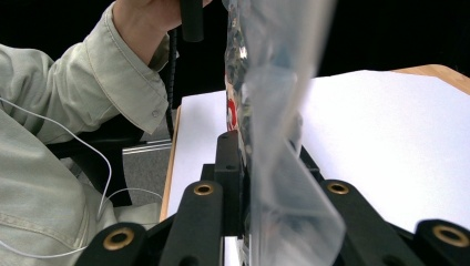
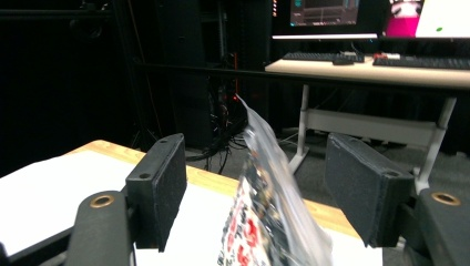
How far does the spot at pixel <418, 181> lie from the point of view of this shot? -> Somewhere near 57.5 inches.
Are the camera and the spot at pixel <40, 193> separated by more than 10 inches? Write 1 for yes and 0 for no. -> 1
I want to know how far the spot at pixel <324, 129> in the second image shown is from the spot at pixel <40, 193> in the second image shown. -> Around 61.5 inches.
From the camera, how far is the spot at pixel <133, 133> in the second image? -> Its depth is about 68.1 inches.
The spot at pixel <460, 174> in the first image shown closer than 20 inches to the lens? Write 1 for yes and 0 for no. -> 1
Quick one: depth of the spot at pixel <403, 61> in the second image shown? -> 44.5 inches from the camera.
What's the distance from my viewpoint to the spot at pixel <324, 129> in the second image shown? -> 65.7 inches from the camera.
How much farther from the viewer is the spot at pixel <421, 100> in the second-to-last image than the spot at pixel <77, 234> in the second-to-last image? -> It's 3.7 inches deeper.
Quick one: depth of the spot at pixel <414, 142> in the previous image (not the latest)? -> It's roughly 13.4 inches from the lens.
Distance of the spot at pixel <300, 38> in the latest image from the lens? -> Close to 59.0 inches.
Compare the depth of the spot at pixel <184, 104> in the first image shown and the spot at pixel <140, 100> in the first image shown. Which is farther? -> It's the spot at pixel <184, 104> in the first image shown.
